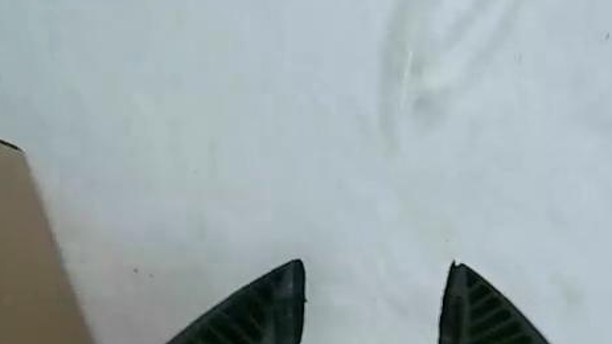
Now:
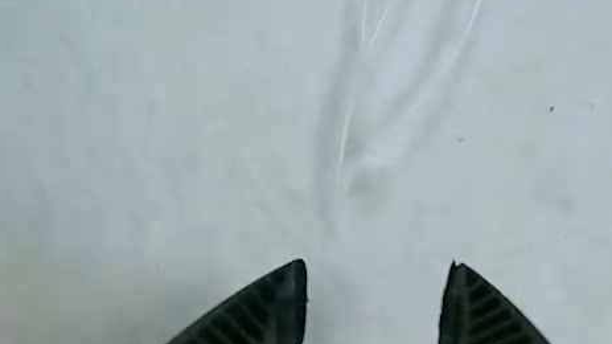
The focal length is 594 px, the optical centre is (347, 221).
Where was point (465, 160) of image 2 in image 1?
[524, 82]
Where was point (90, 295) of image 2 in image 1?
[173, 203]
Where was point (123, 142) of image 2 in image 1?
[195, 59]
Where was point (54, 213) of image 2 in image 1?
[135, 127]
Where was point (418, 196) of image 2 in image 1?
[477, 116]
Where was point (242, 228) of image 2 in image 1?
[310, 144]
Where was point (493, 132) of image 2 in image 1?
[552, 55]
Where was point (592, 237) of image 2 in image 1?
out of view
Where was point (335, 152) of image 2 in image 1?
[398, 72]
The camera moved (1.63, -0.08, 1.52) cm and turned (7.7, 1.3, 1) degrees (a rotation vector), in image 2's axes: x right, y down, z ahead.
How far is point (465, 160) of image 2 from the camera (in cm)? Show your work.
In image 1: (524, 82)
Lens distortion: small
With the camera's turn undone = (524, 82) rotated by (-7.7, -1.3, -1) degrees = (504, 162)
Parallax in x = 504 - 465 = 39 px
Pixels from centre = 504 - 347 = 157 px
Depth = (focal length × move right - pixels from centre × move ahead) / parallax = (594 × 1.63 - 157 × 1.52) / 39 = (968.22 - 238.64) / 39 = 729.58 / 39 = 18.7 cm
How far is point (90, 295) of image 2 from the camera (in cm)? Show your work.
In image 1: (173, 203)
Lens distortion: small
With the camera's turn undone = (173, 203) rotated by (-7.7, -1.3, -1) degrees = (158, 286)
Parallax in x = 158 - 90 = 68 px
Pixels from centre = 158 - 347 = -189 px
Depth = (focal length × move right - pixels from centre × move ahead) / parallax = (594 × 1.63 - (-189) × 1.52) / 68 = (968.22 - (-287.28)) / 68 = 1255.5 / 68 = 18.5 cm
